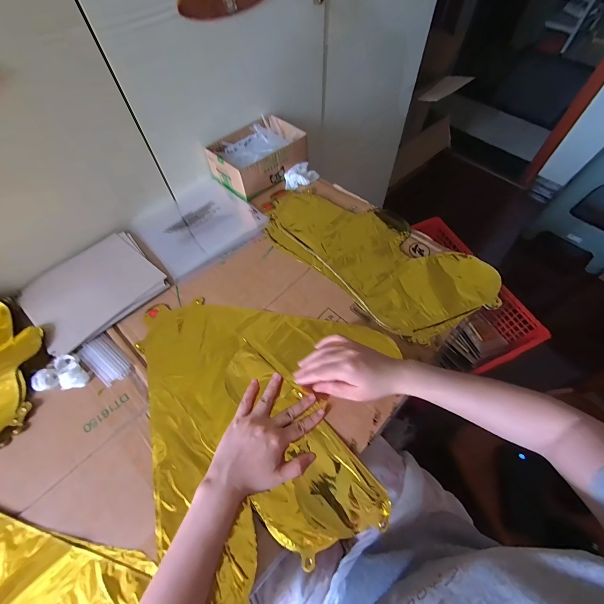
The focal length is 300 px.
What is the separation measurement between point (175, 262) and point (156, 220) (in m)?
0.096

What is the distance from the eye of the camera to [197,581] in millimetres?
281

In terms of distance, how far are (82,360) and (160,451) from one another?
0.193 m

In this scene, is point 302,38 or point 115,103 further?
point 302,38

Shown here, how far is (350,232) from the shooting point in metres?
0.560

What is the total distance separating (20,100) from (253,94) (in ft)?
1.418

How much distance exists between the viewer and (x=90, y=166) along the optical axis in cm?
55.8

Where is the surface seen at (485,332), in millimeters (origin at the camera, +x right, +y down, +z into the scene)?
(557, 92, 901)

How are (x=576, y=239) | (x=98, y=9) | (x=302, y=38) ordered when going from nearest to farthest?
(x=98, y=9) → (x=302, y=38) → (x=576, y=239)

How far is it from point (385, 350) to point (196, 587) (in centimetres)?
34.7

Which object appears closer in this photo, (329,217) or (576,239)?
(329,217)

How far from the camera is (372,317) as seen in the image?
0.478m

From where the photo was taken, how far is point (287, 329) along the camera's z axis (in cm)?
46.6

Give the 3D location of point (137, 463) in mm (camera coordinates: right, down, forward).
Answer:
(-208, 205, 377)

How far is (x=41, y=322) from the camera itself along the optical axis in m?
0.477

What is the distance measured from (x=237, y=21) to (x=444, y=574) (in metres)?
0.917

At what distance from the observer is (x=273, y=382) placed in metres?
0.419

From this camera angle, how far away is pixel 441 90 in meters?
1.103

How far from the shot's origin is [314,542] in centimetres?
33.9

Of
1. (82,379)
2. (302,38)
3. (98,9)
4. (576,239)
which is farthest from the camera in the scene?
(576,239)

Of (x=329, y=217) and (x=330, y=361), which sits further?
(x=329, y=217)

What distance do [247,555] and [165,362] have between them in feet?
0.875

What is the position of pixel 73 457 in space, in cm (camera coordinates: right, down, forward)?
(-29.8, 20.3, 38.7)
